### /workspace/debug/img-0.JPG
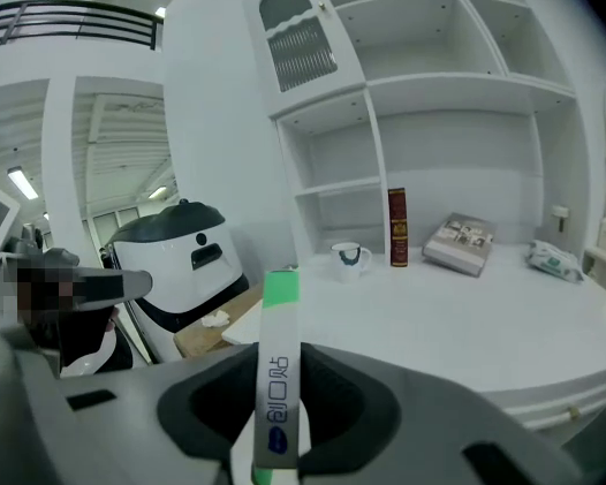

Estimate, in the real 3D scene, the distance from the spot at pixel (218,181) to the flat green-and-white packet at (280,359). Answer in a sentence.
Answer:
The spot at pixel (218,181) and the flat green-and-white packet at (280,359) sit about 119.0 cm from each other.
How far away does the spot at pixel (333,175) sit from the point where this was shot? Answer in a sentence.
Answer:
The spot at pixel (333,175) has a depth from the camera of 72.1 cm.
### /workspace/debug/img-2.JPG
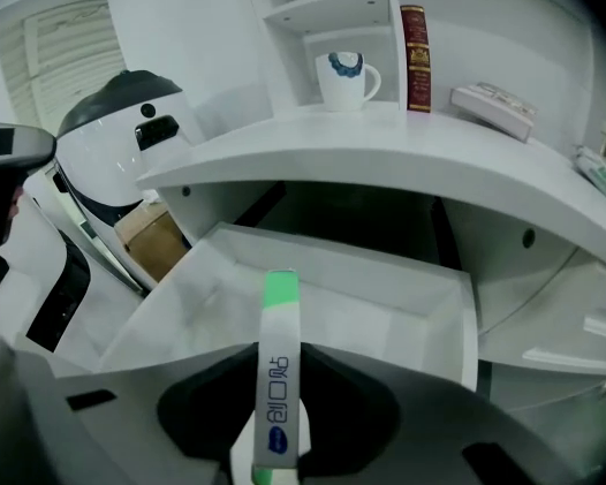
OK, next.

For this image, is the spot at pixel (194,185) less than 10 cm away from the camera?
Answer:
Nope.
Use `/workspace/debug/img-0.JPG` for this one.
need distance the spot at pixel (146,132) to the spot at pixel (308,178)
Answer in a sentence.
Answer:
The vector from the spot at pixel (146,132) to the spot at pixel (308,178) has a length of 297.7 cm.
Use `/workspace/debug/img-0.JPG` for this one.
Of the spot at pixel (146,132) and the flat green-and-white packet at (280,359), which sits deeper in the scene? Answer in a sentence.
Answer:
Of the pair the spot at pixel (146,132) and the flat green-and-white packet at (280,359), the one farther out is the spot at pixel (146,132).
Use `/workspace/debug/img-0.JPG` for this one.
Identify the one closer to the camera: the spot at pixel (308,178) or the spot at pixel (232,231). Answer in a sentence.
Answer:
Comparing how far the spot at pixel (308,178) and the spot at pixel (232,231) are from the camera, the nearer is the spot at pixel (308,178).
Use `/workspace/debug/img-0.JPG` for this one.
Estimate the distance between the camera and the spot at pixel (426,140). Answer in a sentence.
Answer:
Along the camera's viewing axis, the spot at pixel (426,140) is 54.7 cm out.
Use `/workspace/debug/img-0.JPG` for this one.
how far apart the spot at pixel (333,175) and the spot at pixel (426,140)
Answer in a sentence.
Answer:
The distance separating the spot at pixel (333,175) and the spot at pixel (426,140) is roughly 39.0 cm.
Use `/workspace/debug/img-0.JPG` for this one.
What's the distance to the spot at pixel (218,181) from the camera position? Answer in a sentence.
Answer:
The spot at pixel (218,181) has a depth from the camera of 103.7 cm.
